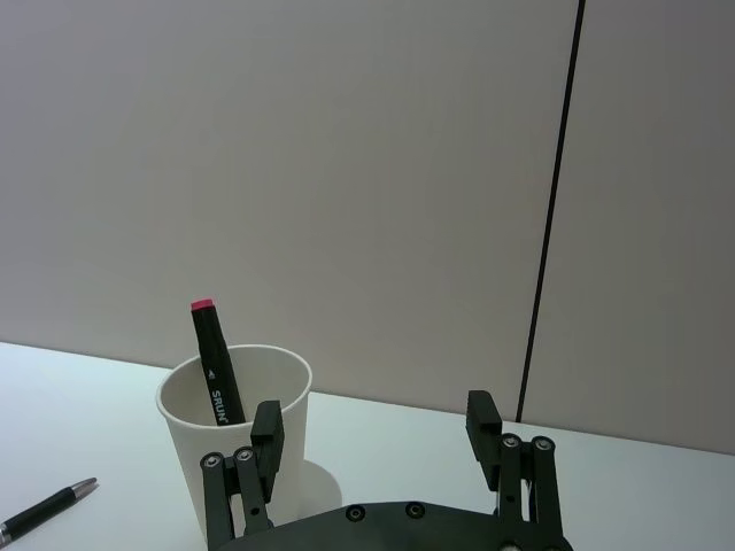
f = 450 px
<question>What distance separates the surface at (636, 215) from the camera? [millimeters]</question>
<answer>317</answer>
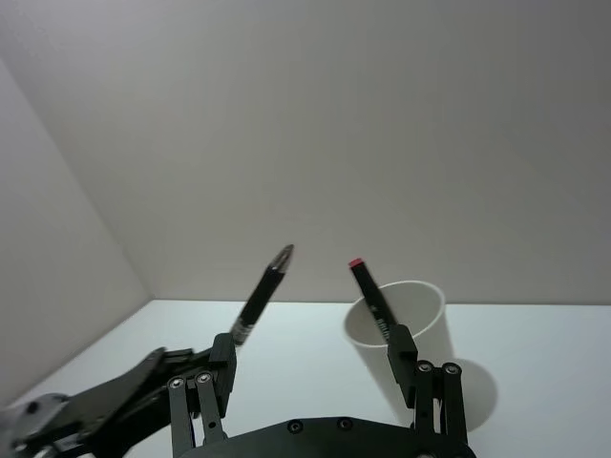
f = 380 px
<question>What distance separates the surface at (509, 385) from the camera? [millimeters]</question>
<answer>336</answer>
